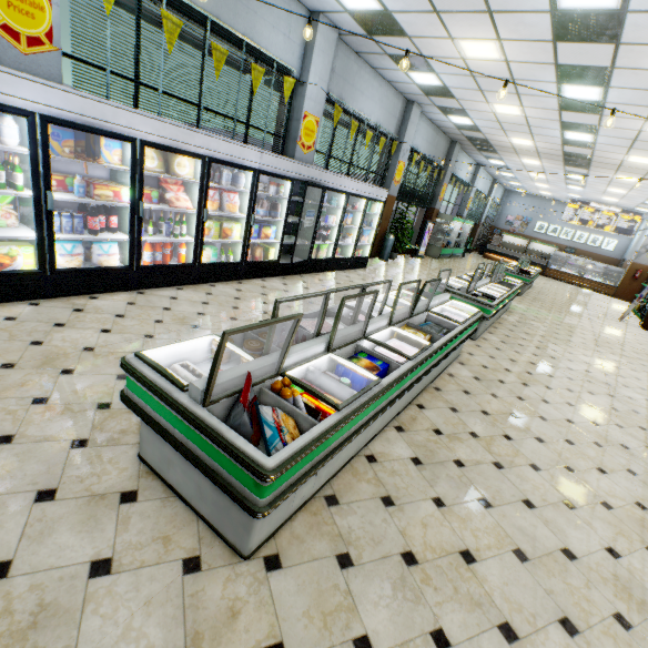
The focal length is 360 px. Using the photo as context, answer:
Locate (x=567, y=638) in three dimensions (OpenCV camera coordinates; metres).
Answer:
(1.43, 1.84, 1.98)

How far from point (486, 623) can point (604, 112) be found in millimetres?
10487

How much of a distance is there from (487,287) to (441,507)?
21.4 ft

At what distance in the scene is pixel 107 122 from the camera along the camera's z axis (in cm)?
419

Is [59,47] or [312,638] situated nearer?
[312,638]

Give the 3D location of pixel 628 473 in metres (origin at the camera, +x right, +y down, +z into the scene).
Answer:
(3.33, 1.63, 3.73)

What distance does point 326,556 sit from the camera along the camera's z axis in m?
2.13

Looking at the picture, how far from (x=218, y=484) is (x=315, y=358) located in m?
1.14

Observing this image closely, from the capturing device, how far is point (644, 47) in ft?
17.4

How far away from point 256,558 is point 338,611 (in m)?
0.53

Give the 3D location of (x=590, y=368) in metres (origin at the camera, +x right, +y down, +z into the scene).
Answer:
(5.31, 0.90, 6.87)

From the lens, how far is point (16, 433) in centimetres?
249

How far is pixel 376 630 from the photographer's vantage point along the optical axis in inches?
71.3

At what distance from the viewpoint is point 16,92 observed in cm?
353

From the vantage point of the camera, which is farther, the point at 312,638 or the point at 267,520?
the point at 267,520

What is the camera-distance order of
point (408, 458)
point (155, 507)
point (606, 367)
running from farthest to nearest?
point (606, 367) → point (408, 458) → point (155, 507)

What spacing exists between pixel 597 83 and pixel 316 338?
321 inches

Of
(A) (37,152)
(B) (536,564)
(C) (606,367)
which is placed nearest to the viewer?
(B) (536,564)

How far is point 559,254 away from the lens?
75.4 ft

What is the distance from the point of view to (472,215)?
22526 mm

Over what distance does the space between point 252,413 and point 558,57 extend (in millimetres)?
8086

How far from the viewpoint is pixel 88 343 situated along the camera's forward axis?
3.71 meters

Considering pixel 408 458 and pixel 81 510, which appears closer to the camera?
pixel 81 510
